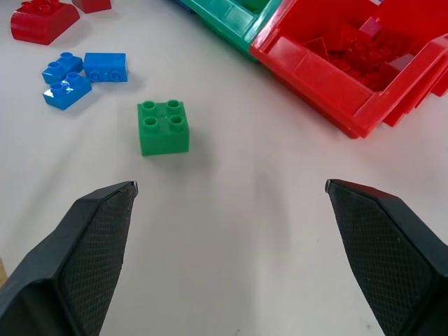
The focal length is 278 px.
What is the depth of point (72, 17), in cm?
27.9
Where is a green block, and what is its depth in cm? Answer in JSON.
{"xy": [162, 126], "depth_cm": 17.7}
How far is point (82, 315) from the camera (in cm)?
6.1
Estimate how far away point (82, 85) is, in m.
0.210
